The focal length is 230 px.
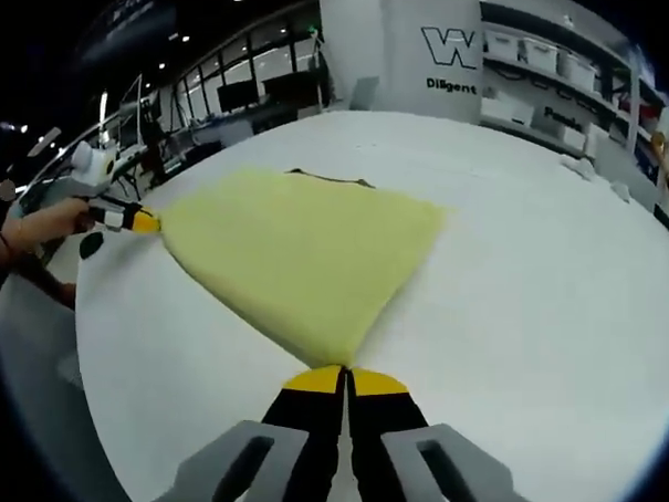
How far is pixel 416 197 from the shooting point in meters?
0.271

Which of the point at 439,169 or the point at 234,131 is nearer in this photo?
the point at 439,169

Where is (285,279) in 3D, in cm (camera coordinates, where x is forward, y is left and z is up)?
(17.8, 3.8, -2.2)

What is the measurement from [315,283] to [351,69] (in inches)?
101.20

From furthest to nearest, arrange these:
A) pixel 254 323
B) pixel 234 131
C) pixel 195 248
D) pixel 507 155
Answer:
pixel 234 131 > pixel 507 155 > pixel 195 248 > pixel 254 323

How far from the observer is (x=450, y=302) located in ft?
0.505

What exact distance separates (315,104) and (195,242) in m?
2.586

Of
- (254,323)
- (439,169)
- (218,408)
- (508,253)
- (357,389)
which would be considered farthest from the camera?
(439,169)

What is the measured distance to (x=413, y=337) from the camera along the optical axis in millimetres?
138

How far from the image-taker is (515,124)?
120.2 cm

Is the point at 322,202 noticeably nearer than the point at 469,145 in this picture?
Yes

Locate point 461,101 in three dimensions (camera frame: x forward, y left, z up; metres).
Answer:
(1.776, -1.287, 1.564)

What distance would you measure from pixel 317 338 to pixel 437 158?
1.271 ft

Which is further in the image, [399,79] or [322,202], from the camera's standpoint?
[399,79]

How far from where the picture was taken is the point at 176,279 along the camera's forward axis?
206 mm

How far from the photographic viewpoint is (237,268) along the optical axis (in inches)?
7.70

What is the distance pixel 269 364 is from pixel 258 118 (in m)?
2.280

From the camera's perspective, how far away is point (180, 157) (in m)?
3.430

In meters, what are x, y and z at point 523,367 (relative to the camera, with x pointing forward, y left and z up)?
(0.102, -0.126, -0.076)

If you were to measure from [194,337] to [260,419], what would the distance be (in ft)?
0.288

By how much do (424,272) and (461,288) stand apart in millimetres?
34

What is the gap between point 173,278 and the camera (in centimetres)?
20.8

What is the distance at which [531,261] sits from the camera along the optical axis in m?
0.170
